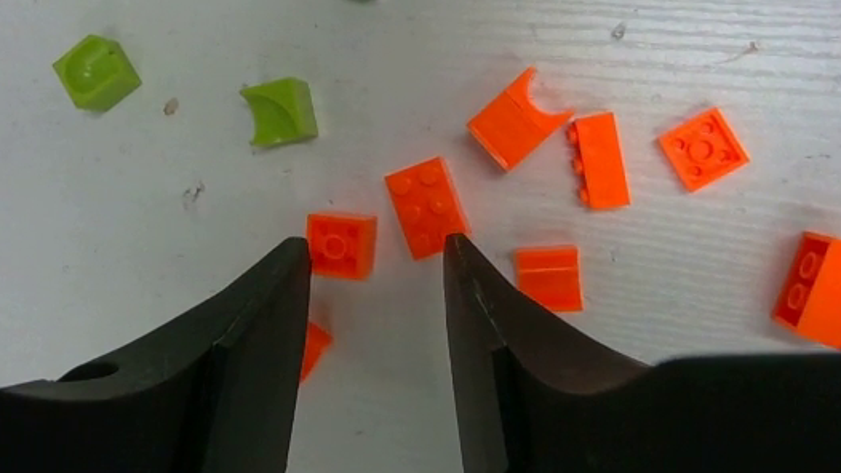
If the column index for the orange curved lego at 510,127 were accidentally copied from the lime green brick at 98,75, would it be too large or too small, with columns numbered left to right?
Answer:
Too small.
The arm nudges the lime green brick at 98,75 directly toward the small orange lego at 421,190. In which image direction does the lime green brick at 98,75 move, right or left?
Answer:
Right.
